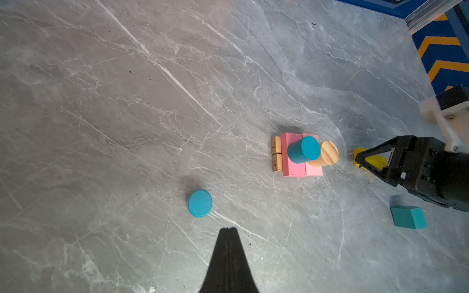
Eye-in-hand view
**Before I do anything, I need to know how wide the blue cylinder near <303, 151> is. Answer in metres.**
roughly 0.028 m

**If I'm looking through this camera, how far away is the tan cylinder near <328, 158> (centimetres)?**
roughly 21.8 cm

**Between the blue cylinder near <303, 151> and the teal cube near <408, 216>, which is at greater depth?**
the teal cube

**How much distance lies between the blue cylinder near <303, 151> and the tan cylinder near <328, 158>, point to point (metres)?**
roughly 0.038 m

